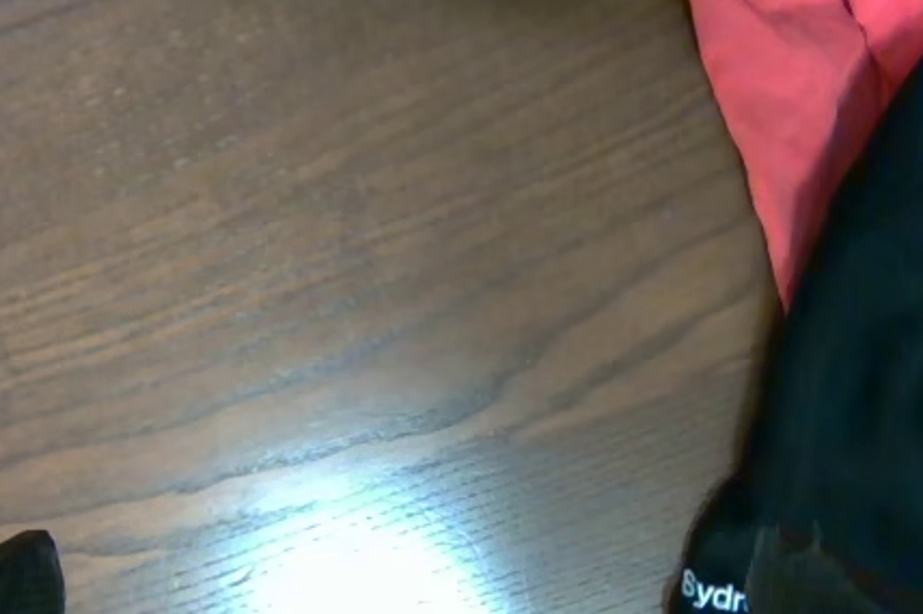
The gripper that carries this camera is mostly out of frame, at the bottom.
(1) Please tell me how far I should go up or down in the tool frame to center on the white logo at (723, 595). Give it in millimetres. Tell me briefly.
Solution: It's 120 millimetres down in the gripper's frame.
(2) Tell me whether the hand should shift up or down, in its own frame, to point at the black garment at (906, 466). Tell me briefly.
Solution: Shift down.
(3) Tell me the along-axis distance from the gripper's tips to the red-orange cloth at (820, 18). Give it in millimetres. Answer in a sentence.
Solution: The remaining forward travel before the fingers are even with the red-orange cloth at (820, 18) is 173 millimetres.
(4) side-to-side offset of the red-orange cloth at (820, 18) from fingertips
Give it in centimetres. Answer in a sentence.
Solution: To be in line with the red-orange cloth at (820, 18), the fingertips should slide 13.4 centimetres right.
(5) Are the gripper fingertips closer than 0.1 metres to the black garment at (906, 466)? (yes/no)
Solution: no
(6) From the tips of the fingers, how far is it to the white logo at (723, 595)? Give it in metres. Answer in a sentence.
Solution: Measured from the fingertips, the white logo at (723, 595) is 0.204 metres away.
